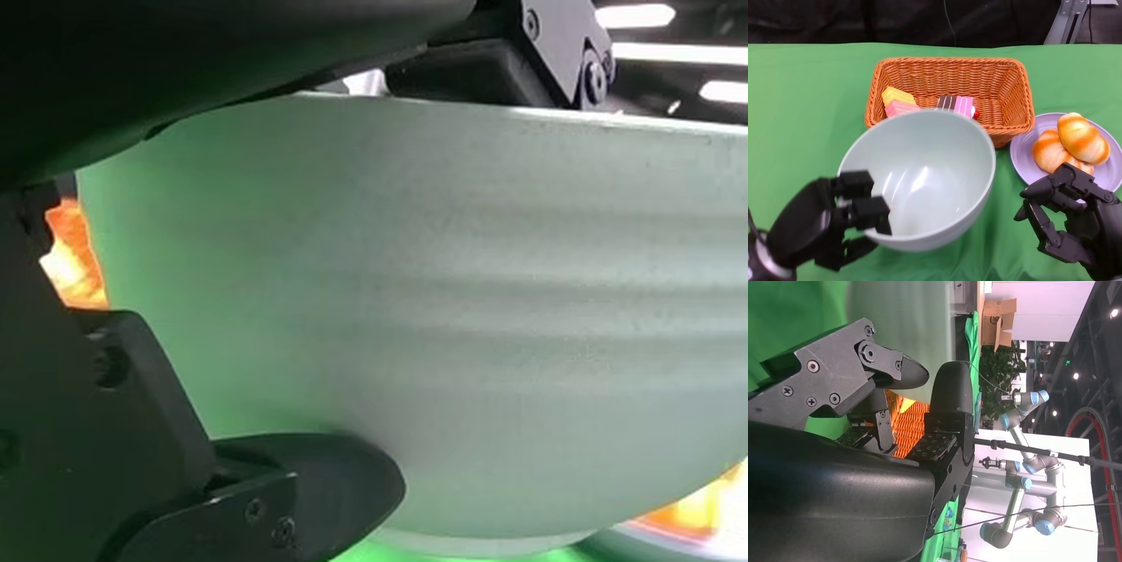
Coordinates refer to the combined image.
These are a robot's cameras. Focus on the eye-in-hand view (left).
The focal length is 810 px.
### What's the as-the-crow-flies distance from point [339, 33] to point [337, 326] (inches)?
Around 1.7 inches, point to point.

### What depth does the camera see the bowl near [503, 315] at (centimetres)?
I'd estimate 9.6 centimetres.

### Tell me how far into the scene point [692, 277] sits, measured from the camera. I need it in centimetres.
9.7 centimetres from the camera.

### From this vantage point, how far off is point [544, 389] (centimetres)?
Approximately 10.4 centimetres.

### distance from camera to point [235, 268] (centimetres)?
10.1 centimetres, roughly.

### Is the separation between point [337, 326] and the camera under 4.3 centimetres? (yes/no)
no

